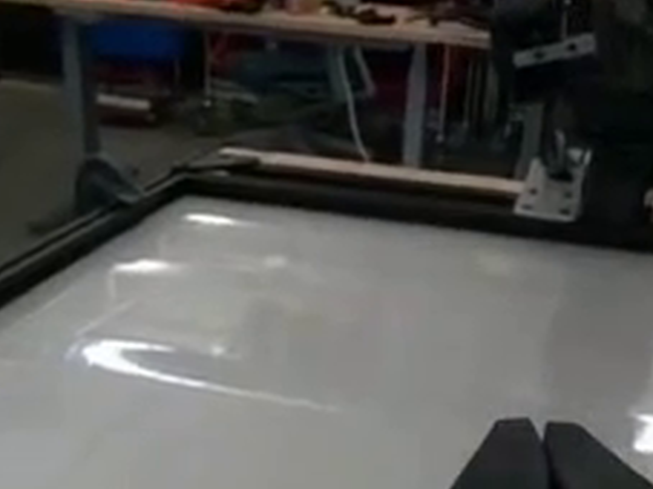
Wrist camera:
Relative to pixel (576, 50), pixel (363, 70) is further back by 3.1 metres.
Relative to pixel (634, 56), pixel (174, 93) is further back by 4.7 metres.
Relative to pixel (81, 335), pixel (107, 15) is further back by 2.5 metres.
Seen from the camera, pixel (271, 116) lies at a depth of 4.3 metres.
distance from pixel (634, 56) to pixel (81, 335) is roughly 0.4 metres
